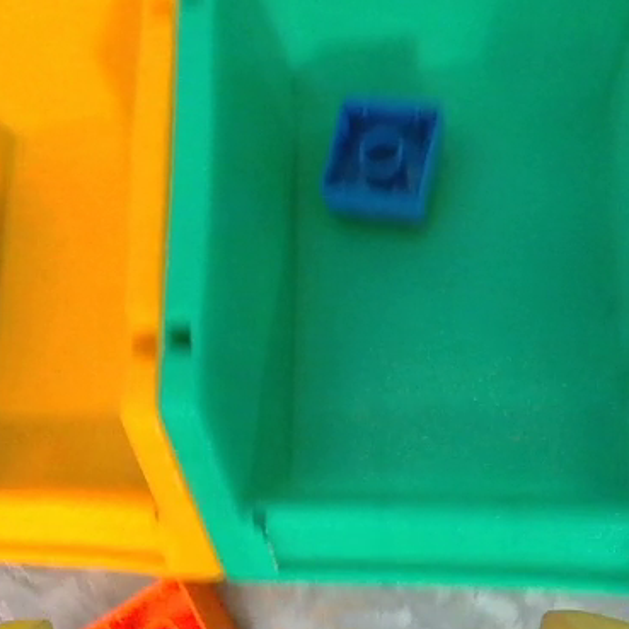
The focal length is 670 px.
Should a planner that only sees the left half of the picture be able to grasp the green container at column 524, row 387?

no

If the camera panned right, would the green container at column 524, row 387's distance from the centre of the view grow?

no

